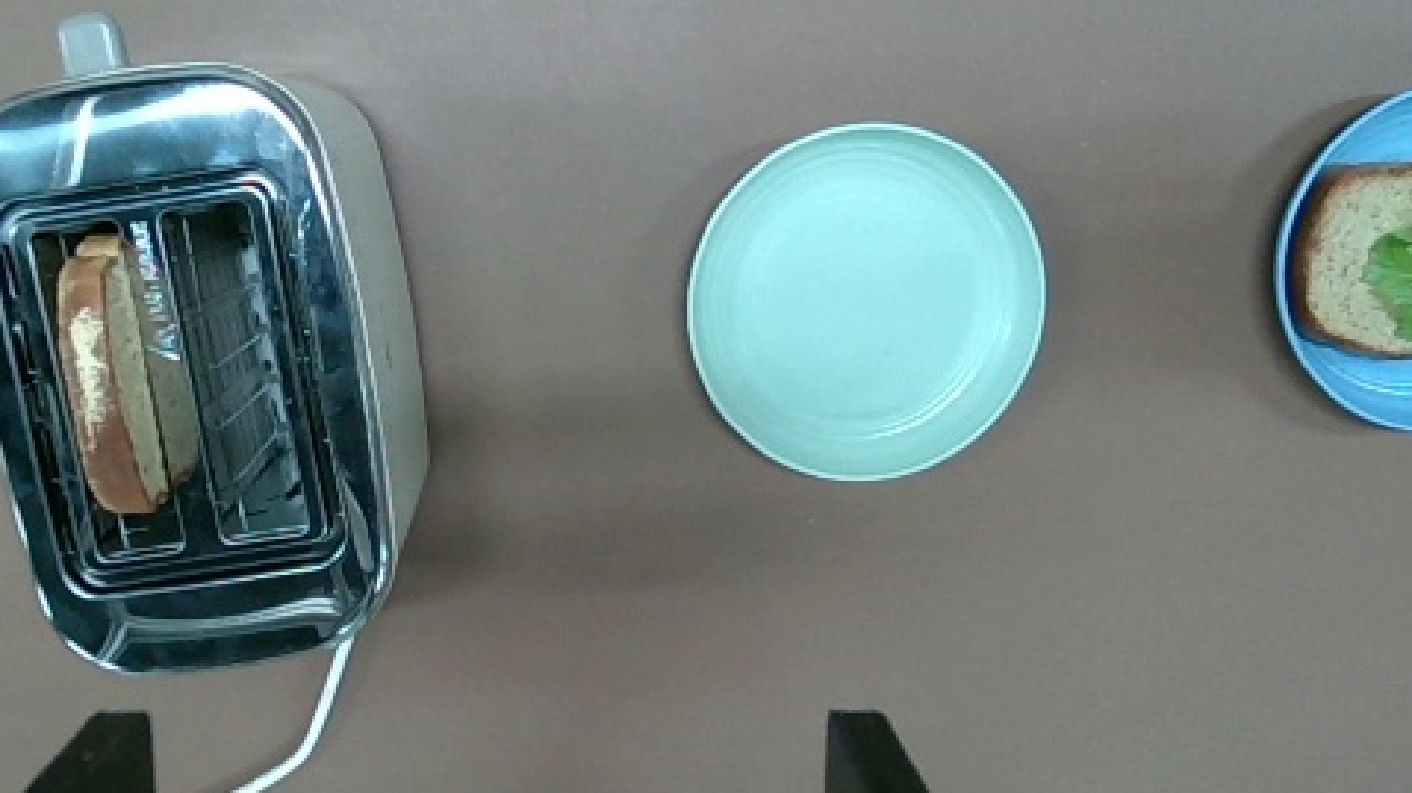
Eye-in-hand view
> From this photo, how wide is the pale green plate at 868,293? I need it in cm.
19.8 cm, roughly.
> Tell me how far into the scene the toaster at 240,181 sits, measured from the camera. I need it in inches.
About 17.5 in.
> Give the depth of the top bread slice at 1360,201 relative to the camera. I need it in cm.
Somewhere near 62.3 cm.
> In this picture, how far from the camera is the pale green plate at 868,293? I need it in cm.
Its depth is about 64.0 cm.
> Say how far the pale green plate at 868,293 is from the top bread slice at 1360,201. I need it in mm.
approx 273 mm
